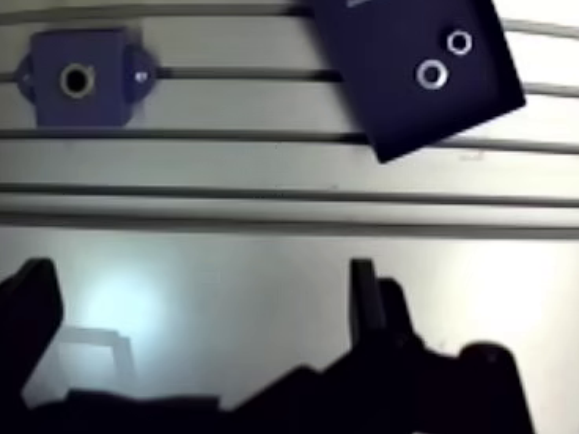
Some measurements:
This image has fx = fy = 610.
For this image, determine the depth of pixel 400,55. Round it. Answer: 0.44 m
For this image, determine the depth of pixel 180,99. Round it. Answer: 0.47 m
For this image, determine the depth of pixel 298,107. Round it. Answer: 0.47 m
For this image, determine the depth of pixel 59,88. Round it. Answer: 0.44 m
